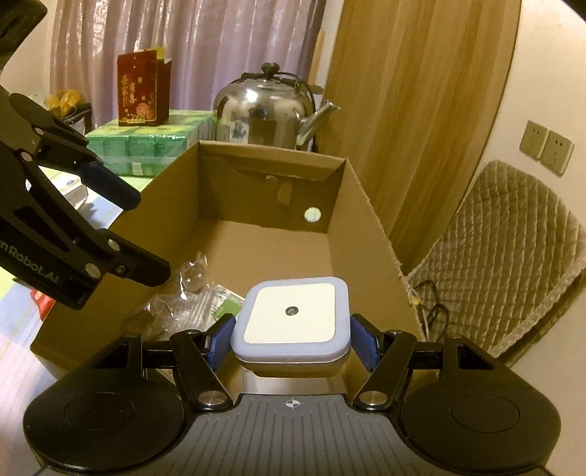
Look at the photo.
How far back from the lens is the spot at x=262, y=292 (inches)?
5.9 in
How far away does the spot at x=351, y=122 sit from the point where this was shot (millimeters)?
615 mm
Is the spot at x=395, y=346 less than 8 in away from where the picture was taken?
Yes
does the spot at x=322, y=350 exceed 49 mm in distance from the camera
Yes
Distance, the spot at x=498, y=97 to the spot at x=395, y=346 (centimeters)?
84.1 cm
